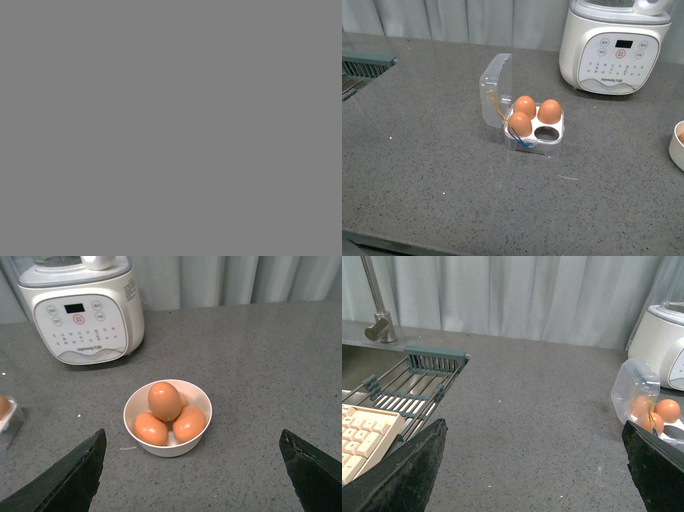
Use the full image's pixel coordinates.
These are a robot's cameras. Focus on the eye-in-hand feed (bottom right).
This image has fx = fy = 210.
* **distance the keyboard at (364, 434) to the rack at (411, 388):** 289 millimetres.
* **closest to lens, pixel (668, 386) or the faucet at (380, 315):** Pixel (668, 386).
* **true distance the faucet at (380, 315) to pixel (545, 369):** 503 millimetres.
